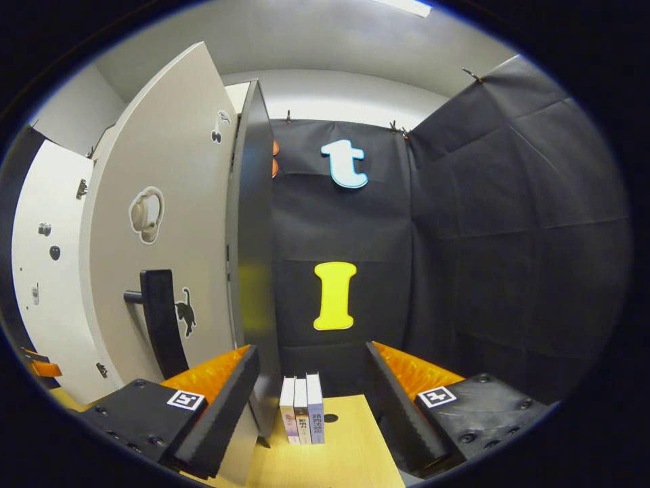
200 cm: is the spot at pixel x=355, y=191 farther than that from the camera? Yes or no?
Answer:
No
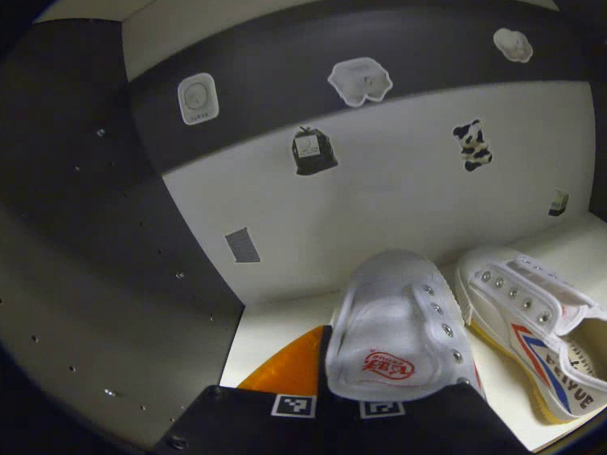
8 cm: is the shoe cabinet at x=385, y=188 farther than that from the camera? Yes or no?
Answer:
Yes
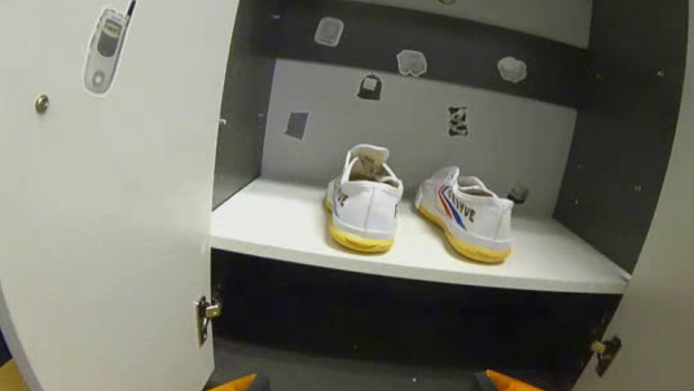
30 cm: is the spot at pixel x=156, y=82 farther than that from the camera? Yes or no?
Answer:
No
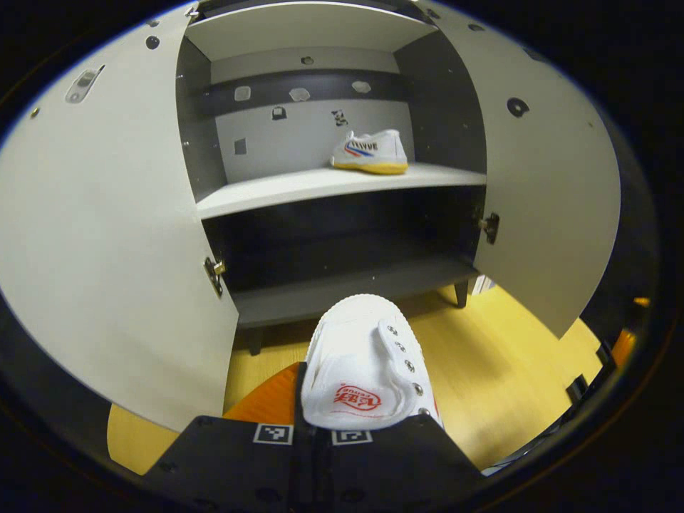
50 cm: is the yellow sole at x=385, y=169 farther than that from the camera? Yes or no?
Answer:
No
